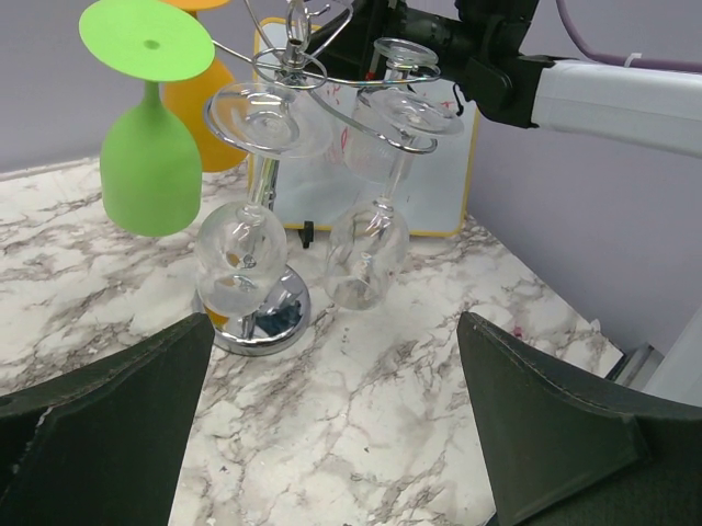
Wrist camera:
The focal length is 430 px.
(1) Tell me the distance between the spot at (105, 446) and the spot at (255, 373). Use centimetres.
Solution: Roughly 43.1 centimetres.
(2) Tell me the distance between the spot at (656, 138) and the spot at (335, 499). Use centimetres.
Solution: Roughly 43.6 centimetres.
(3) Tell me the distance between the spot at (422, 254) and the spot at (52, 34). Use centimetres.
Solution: Roughly 58.2 centimetres.
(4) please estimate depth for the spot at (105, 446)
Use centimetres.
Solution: About 8.5 centimetres from the camera.
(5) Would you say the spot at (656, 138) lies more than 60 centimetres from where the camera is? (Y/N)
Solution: N
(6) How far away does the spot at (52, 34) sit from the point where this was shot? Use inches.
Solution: I'd say 20.5 inches.
